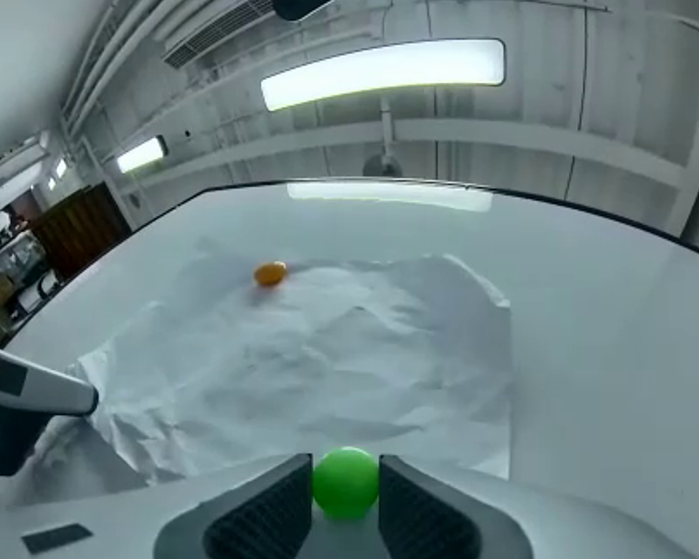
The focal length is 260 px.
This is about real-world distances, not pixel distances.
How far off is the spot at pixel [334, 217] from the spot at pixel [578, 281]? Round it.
approx. 11 in

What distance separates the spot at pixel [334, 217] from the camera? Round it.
approx. 14 in

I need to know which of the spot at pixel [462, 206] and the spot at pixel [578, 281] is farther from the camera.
the spot at pixel [462, 206]

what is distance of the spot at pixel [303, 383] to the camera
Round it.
approx. 5 in

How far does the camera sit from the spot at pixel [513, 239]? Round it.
approx. 9 in

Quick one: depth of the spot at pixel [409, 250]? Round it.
approx. 9 in

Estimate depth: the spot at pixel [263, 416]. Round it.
approx. 5 in

